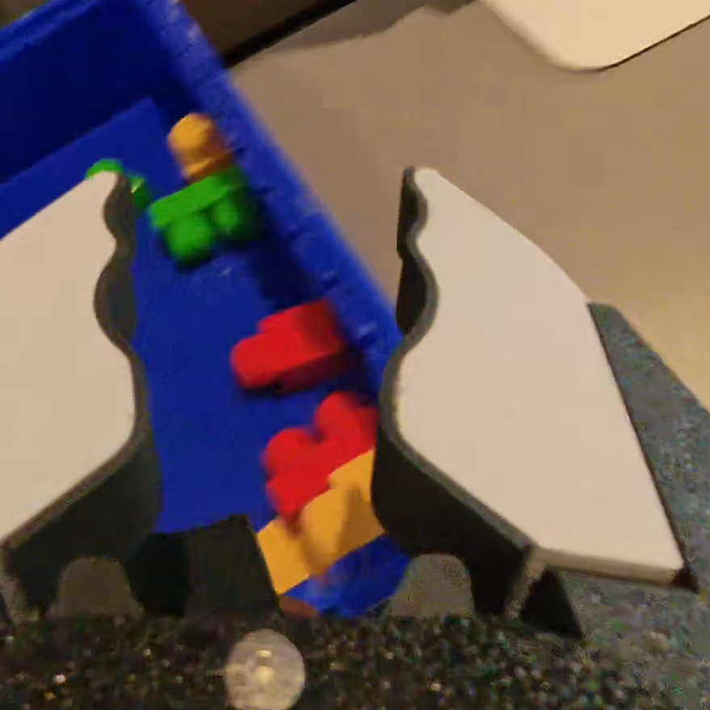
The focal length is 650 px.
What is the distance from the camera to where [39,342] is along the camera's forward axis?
85mm

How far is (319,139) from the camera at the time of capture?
16.81 inches

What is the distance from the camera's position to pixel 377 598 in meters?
0.061

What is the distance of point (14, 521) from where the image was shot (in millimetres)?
66
